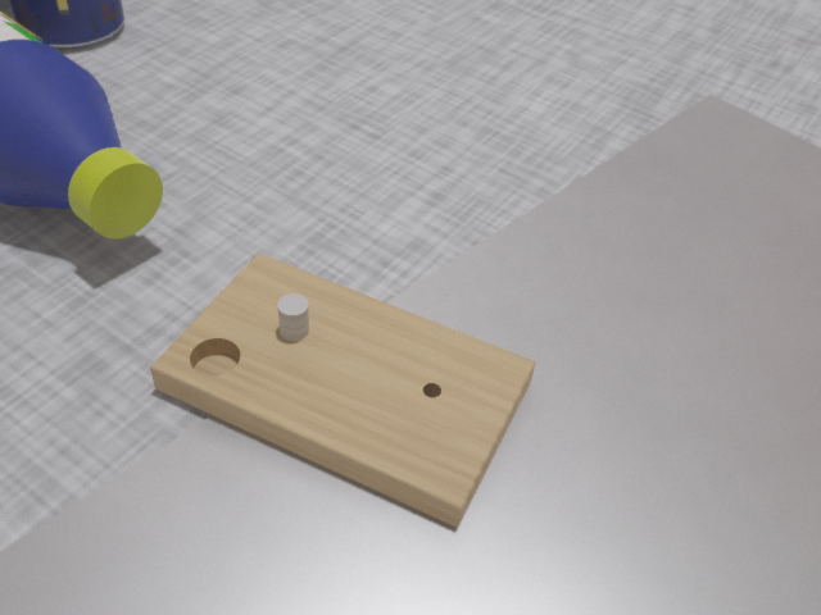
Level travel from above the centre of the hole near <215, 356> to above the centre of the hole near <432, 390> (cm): 7.2
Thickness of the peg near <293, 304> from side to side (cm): 1.0
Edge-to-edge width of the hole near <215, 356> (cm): 1.6
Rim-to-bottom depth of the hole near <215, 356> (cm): 0.8
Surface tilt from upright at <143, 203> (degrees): 0
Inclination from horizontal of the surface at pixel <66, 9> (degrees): 90
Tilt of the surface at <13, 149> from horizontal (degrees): 61
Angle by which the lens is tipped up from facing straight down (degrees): 44
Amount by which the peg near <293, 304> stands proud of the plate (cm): 1.2
